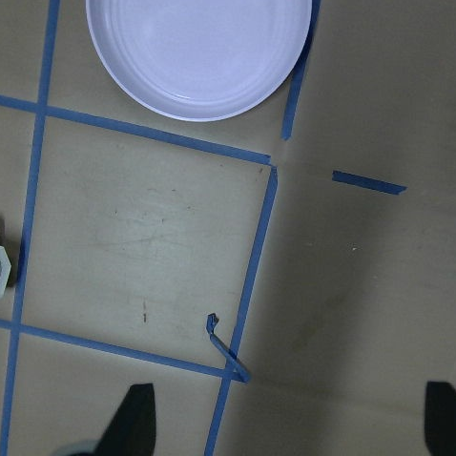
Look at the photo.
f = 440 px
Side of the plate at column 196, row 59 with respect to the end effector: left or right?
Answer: Left, no doubt.
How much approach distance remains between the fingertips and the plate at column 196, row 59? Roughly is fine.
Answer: 28 cm.
